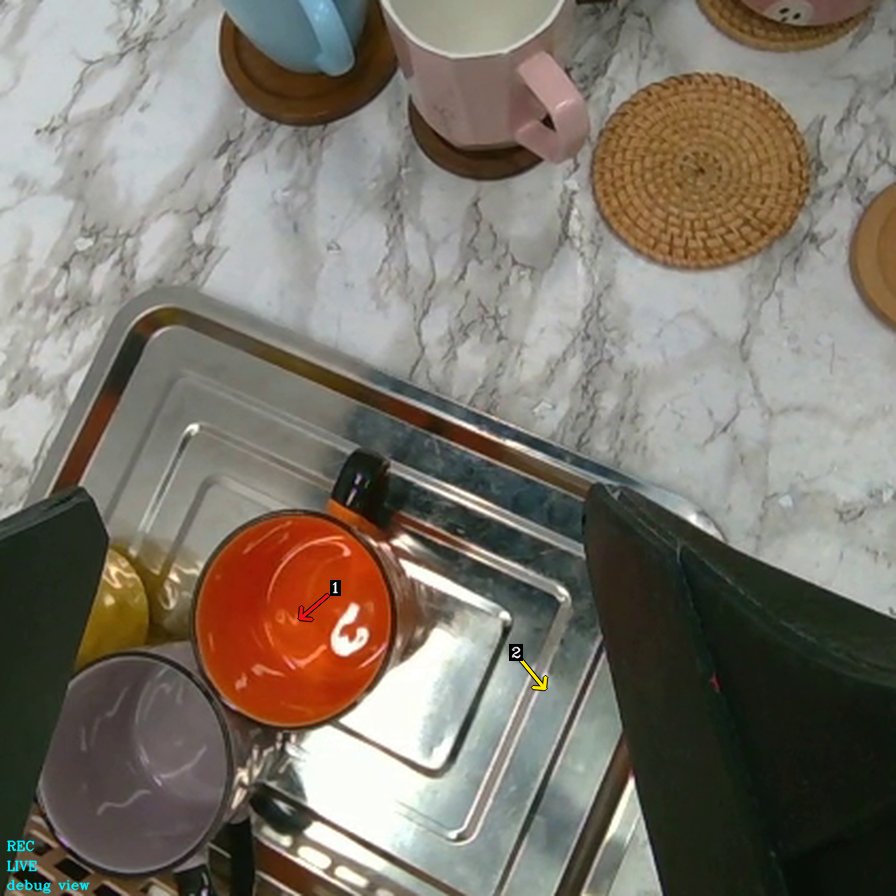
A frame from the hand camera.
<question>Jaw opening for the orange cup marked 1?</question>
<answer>The estimated width of the orange cup marked 1 is 9.3 cm.</answer>
